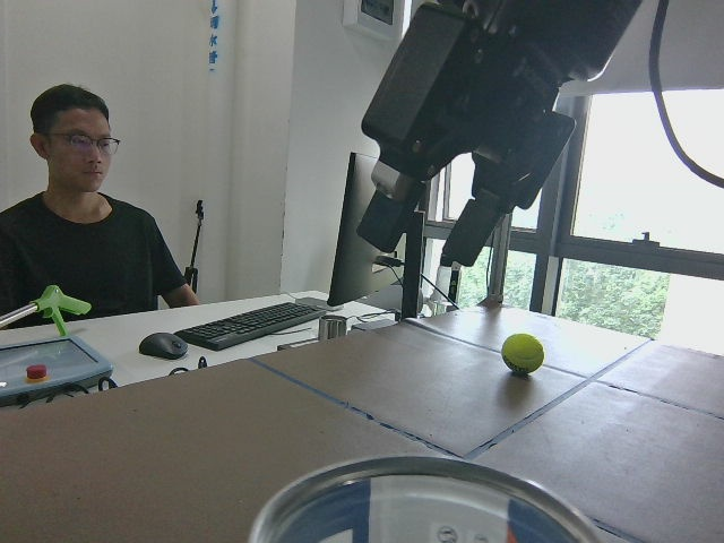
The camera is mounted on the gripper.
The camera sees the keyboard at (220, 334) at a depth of 122.6 cm.
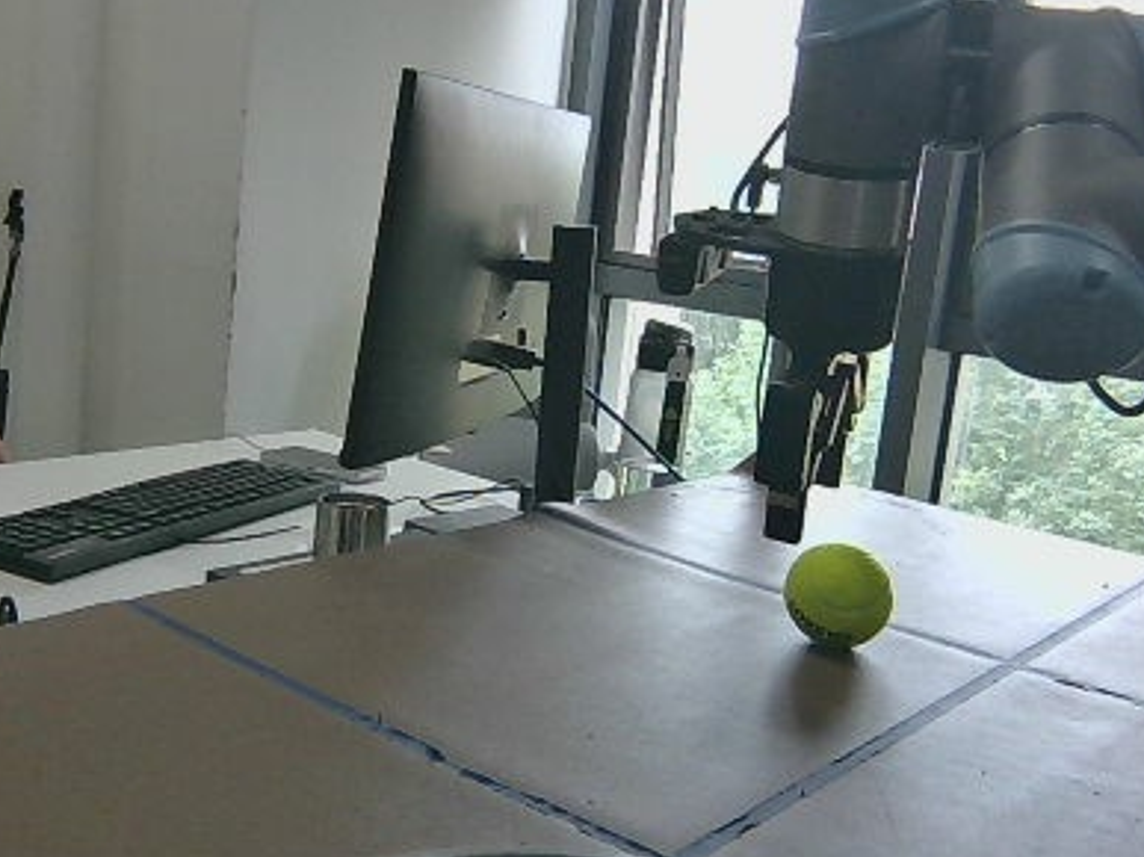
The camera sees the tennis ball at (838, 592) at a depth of 85.7 cm.
